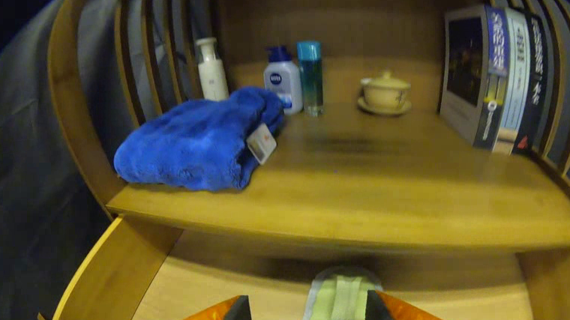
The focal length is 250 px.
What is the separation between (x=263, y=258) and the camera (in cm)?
27.8

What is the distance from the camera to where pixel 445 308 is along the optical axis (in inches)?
6.56

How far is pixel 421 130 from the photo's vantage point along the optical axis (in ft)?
1.040

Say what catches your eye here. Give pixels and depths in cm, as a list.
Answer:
- countertop (363, 200): 18.6 cm
- blue towel (198, 144): 20.8 cm
- drawer (123, 282): 21.0 cm

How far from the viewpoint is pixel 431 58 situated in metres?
0.356

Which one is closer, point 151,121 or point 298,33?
point 151,121

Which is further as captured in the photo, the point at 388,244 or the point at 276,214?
the point at 276,214

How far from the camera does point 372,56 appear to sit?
1.281 feet

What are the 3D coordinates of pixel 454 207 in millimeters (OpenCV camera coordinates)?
(138, 38, 162)

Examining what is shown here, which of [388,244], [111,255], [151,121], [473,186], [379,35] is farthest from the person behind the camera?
[379,35]

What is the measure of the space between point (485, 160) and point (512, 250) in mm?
150

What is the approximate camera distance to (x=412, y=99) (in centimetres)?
41.1

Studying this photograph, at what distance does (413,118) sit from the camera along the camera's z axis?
1.215 ft

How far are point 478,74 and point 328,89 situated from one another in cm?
27.2

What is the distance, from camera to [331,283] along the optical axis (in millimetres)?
215

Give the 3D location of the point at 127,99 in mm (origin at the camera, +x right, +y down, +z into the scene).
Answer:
(-203, -101, 263)

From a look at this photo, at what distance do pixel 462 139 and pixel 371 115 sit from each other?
15.6 centimetres

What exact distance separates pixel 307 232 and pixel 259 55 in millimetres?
414
